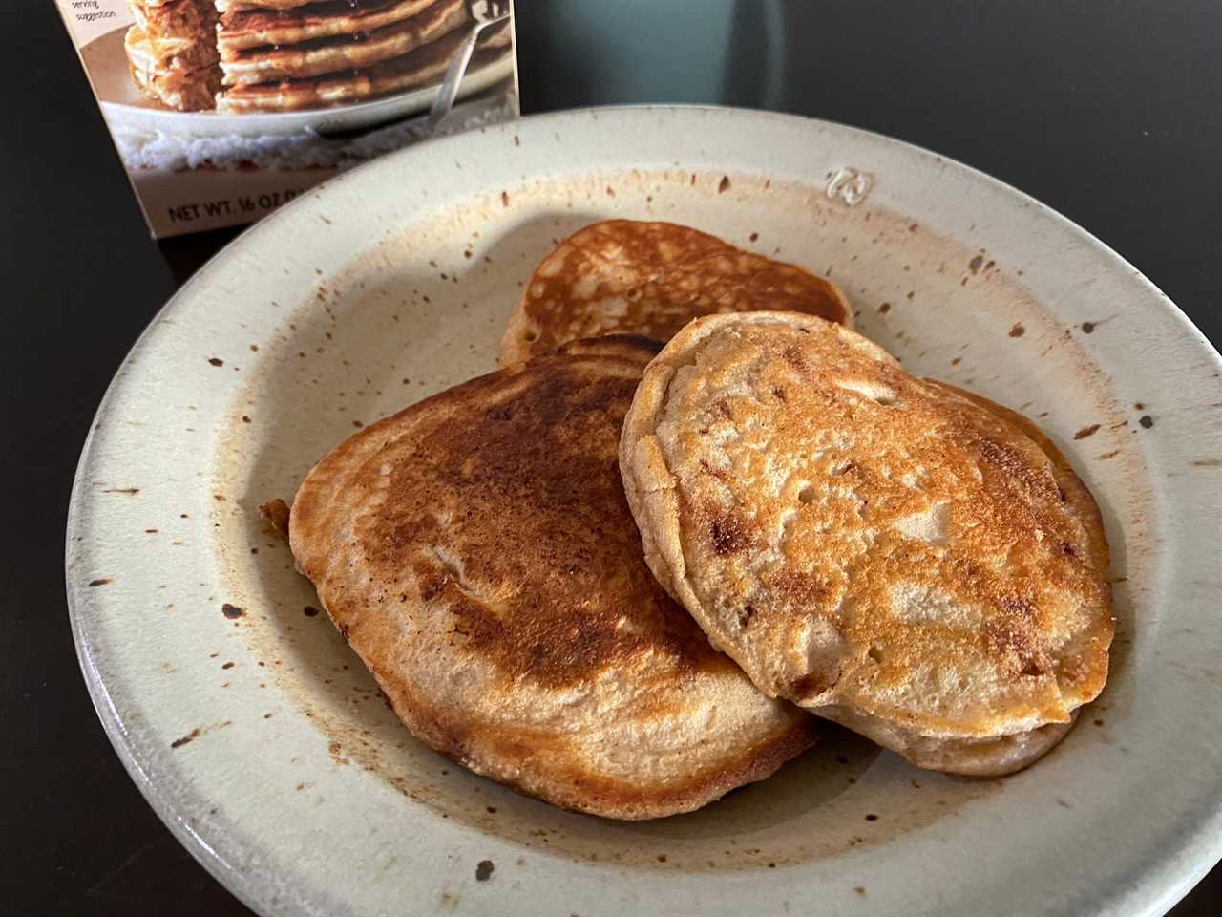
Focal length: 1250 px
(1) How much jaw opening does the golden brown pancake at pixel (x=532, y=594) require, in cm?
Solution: roughly 10.8cm
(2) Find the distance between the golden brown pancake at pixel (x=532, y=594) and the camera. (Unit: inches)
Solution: It's 10.7in away.
